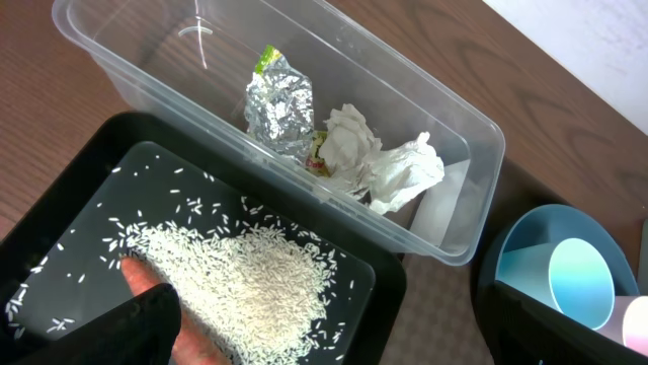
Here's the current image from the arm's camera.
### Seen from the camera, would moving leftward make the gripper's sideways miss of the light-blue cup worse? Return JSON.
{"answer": "yes"}

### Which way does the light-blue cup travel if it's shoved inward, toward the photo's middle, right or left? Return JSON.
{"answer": "left"}

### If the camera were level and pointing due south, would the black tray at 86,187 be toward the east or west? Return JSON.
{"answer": "east"}

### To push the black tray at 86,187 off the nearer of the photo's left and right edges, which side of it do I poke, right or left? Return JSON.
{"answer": "right"}

